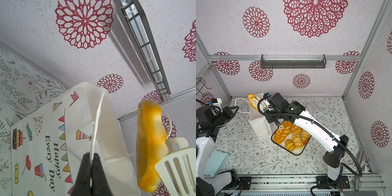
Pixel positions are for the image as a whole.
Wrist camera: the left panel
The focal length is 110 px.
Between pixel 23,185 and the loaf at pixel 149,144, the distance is 10.6 inches.
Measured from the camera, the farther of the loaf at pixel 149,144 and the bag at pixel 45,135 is the bag.
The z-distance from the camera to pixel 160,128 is 5.6 inches.
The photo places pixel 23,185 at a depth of 8.9 inches.
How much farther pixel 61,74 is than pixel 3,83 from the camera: 9.6 inches.
